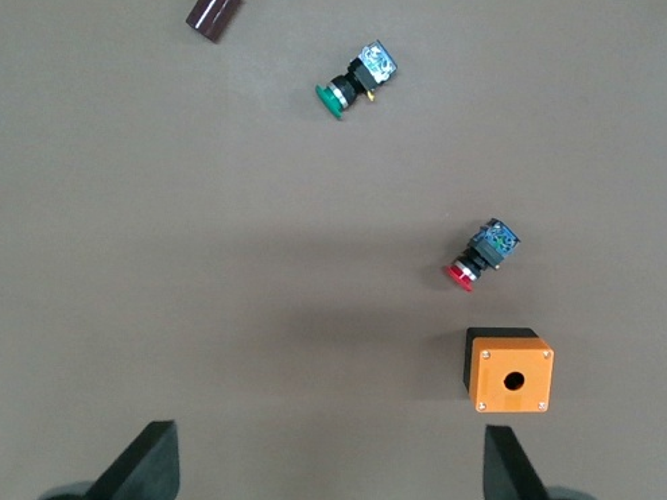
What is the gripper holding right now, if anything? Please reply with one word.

Nothing

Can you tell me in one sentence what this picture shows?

An open gripper is above a plain grey-brown surface with a few separate parts on it, including two push buttons and an orange and black box.

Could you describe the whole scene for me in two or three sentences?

A plain grey-brown surface holds a green-capped push button, a red-capped push button and an orange and black box with a round hole in its face. Part of a shiny dark brown object shows at the top edge. Two dark gripper fingers reach in from the bottom, with soft shadows across the surface.

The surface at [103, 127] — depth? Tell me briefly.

Depth: 54.6 cm.

